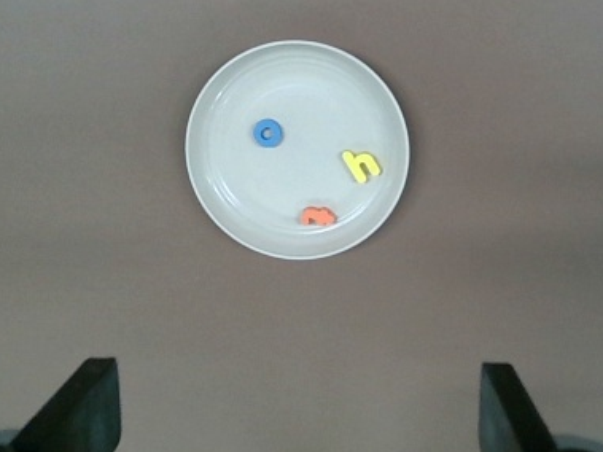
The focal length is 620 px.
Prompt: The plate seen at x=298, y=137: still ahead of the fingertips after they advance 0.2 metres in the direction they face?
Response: yes

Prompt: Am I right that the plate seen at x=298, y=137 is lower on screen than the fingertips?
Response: No.

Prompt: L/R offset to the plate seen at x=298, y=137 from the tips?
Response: Estimate: 1.1 inches left.

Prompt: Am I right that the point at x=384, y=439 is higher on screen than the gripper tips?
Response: No.

